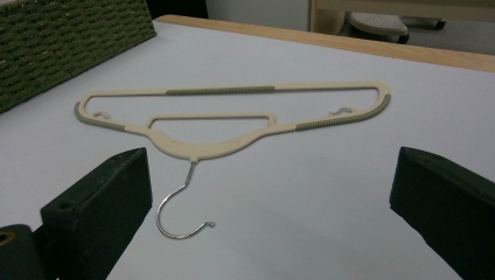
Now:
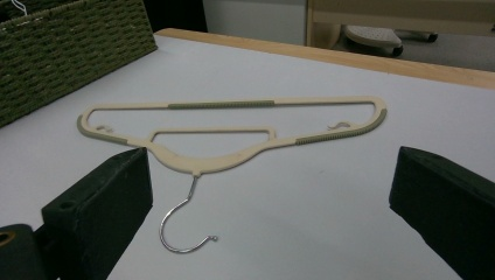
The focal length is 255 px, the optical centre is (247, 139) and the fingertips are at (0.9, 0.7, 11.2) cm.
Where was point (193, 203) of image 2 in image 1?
[190, 189]
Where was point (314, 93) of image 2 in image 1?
[316, 79]
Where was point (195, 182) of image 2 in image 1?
[192, 168]
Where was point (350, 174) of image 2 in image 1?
[351, 161]
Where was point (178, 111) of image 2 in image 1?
[176, 97]
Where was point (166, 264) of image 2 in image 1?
[163, 251]
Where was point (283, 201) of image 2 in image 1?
[281, 188]
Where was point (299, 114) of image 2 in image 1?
[300, 100]
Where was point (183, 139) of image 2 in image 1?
[181, 125]
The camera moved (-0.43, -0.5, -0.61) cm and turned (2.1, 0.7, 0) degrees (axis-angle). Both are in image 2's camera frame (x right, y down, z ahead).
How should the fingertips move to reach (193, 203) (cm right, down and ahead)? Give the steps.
Match in image 1: (190, 189)
Lens distortion: small
With the camera's turn undone = (190, 189) rotated by (-2.1, -0.7, 0) degrees = (186, 199)
Disparity in x = 186 - 193 = -7 px, too small to triangulate
Depth by eye ~ 23.5 cm
Right of the camera = (x - centre x) * depth / focal length = (193 - 247) * 23.5 / 255 = -5.0 cm
Down from the camera = (y - centre y) * depth / focal length = (203 - 139) * 23.5 / 255 = 5.9 cm
From the fingertips = (right, down, depth) - fingertips = (-5.0, 5.9, 23.5) - (0.9, 0.7, 11.2) = (-5.9, 5.2, 12.3) cm
Would the fingertips close on that exact spot? no
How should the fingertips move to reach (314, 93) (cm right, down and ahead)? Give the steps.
Match in image 1: (316, 79)
Lens distortion: small
With the camera's turn undone = (316, 79) rotated by (-2.1, -0.7, 0) degrees = (312, 89)
Disparity in y = 89 - 93 = -4 px, too small to triangulate
Depth by eye ~ 34.7 cm
Right of the camera = (x - centre x) * depth / focal length = (314 - 247) * 34.7 / 255 = 9.1 cm
Down from the camera = (y - centre y) * depth / focal length = (93 - 139) * 34.7 / 255 = -6.3 cm
From the fingertips = (right, down, depth) - fingertips = (9.1, -6.3, 34.7) - (0.9, 0.7, 11.2) = (8.2, -7.0, 23.5) cm
Would the fingertips close on that exact spot? no
